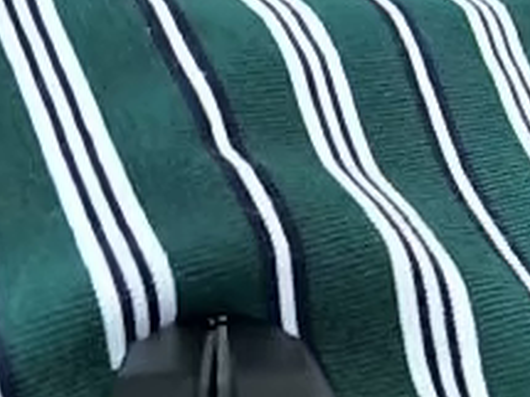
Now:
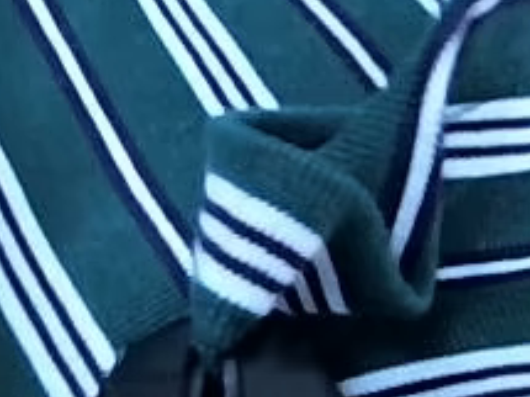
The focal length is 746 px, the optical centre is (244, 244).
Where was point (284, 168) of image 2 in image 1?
moved
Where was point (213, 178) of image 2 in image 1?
moved
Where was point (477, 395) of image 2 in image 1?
moved
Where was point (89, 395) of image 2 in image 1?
moved
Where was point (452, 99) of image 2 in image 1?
moved
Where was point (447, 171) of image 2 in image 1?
moved
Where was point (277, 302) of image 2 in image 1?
moved
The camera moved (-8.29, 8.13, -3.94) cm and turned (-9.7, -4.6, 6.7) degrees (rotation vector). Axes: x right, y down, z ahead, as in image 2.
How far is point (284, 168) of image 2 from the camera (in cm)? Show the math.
Match in image 1: it moved, so can't triangulate
Depth by eye ≈ 8.1 cm
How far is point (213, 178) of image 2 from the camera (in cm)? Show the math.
Match in image 1: it moved, so can't triangulate
Depth by eye ≈ 8.4 cm
